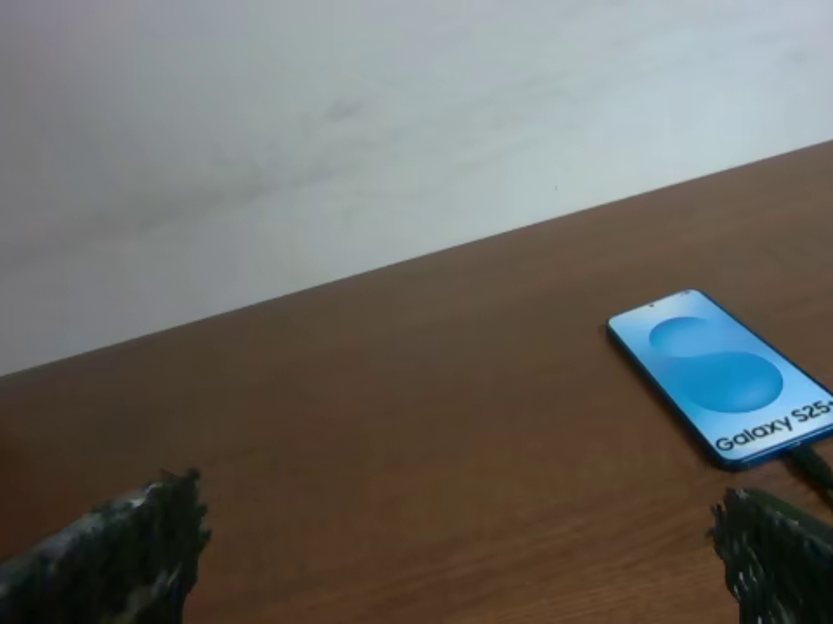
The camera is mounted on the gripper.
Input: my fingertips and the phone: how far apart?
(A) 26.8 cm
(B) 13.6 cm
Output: (A) 26.8 cm
